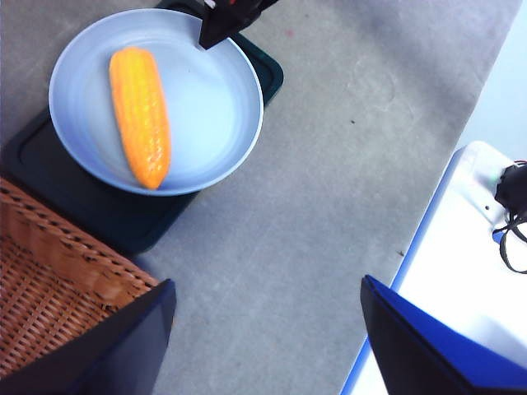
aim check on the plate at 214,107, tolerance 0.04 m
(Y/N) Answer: N
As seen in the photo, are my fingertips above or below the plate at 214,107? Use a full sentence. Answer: In the photo, the fingertips are below the plate at 214,107.
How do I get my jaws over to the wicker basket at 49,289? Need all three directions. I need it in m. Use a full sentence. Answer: For the tool tip to get to the wicker basket at 49,289, move it 0.189 m left, 0.115 m down and 0.169 m forward.
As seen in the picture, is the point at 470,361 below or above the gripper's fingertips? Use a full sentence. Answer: In the picture, the point at 470,361 is below the gripper's fingertips.
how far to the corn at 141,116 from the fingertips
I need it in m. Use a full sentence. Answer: The distance separating the corn at 141,116 from the fingertips is 0.280 m.
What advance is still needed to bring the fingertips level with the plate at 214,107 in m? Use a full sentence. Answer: Depth-wise, along the approach, the plate at 214,107 lies in front of the fingers by 0.314 m.
